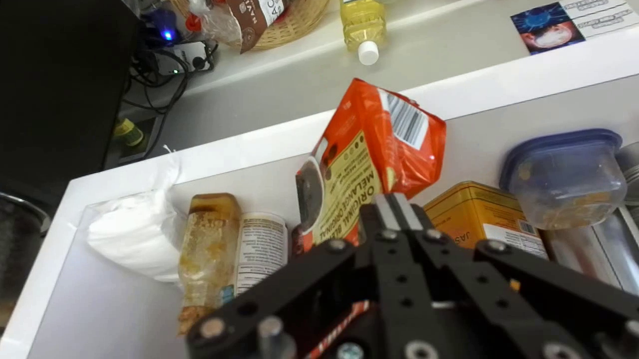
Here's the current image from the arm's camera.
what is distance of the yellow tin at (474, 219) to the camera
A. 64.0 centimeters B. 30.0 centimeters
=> B
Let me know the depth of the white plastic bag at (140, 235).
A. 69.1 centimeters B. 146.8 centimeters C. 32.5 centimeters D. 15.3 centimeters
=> C
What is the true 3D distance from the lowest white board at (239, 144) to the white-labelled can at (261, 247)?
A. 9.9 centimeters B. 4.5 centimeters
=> A
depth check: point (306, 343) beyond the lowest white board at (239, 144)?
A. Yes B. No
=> B
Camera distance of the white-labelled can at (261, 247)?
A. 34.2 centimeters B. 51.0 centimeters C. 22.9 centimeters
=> A
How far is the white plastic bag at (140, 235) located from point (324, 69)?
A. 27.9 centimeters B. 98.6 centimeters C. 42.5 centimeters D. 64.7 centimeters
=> C
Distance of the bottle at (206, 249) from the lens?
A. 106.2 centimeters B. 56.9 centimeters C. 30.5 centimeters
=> C
